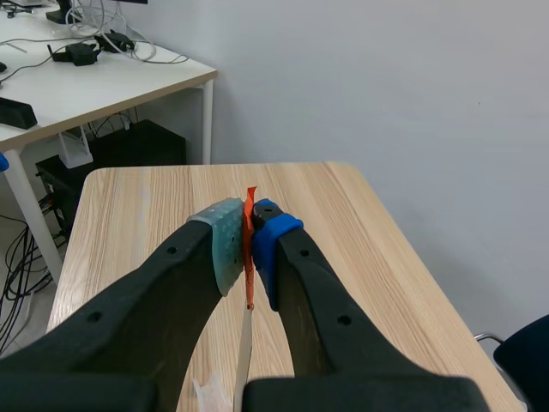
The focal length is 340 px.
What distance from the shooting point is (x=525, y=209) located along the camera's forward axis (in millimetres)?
836

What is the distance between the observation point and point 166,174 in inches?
26.85

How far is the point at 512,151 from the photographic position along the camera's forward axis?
793 millimetres

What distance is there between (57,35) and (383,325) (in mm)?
1347

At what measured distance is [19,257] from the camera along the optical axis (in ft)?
3.507

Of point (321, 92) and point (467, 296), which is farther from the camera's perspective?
point (467, 296)

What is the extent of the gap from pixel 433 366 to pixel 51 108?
94.4 centimetres

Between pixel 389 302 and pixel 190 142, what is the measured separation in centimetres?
102.6

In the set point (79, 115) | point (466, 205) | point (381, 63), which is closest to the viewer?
point (79, 115)

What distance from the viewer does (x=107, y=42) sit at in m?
1.079

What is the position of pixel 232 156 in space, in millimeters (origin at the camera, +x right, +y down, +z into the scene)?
(-186, -185, 1306)

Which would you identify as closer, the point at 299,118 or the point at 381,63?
the point at 381,63

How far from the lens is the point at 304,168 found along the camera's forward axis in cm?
77.0

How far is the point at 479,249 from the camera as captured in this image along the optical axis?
3.138ft

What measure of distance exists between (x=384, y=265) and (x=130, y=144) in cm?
94.3

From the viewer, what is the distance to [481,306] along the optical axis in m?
1.048

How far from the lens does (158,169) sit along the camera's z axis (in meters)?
0.688

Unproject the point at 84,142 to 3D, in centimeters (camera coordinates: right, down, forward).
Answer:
(-61.6, -19.4, 104.7)

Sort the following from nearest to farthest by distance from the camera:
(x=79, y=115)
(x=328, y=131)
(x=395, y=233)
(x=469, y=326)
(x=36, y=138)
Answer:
(x=395, y=233) < (x=36, y=138) < (x=79, y=115) < (x=328, y=131) < (x=469, y=326)

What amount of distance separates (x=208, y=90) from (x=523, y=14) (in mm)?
862

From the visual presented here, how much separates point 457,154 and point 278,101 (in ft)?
1.792

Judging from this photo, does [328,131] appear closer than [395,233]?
No

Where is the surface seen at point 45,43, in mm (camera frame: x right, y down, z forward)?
(-760, -523, 1074)
